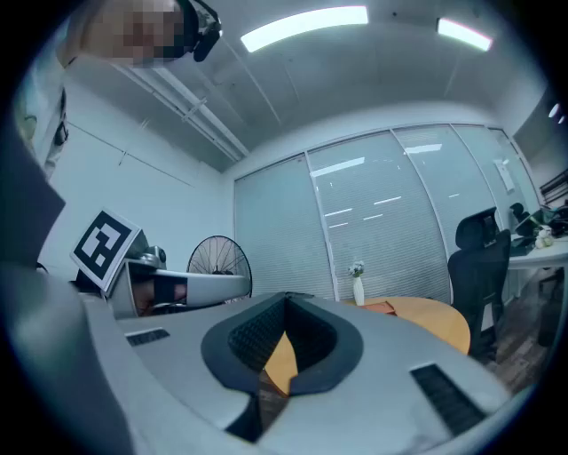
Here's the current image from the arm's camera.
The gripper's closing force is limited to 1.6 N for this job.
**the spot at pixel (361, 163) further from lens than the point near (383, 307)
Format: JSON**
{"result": true}

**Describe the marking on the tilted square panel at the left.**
It has a black square with a blocky white pattern inside and a white border, like a fiducial marker.

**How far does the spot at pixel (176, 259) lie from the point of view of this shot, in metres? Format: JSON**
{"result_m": 1.114}

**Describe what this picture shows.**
A fisheye view over a grey gripper with dark jaws shows an office with glass partitions, a round wooden table holding a white vase, a black office chair, and a person partly visible at the upper left.

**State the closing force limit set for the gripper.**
1.6 N

